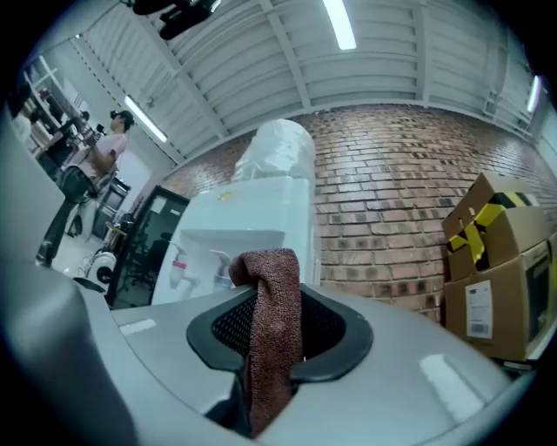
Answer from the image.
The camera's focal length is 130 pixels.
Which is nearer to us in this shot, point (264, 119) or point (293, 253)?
Point (293, 253)
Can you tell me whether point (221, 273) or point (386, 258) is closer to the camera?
Point (221, 273)
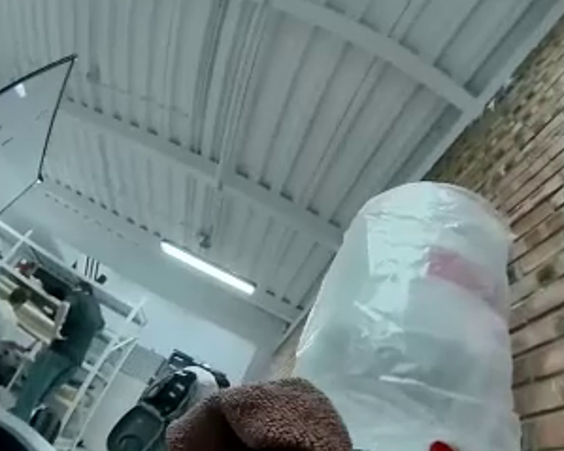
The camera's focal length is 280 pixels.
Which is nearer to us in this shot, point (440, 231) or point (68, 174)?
Point (440, 231)
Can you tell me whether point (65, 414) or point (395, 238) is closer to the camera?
Point (395, 238)
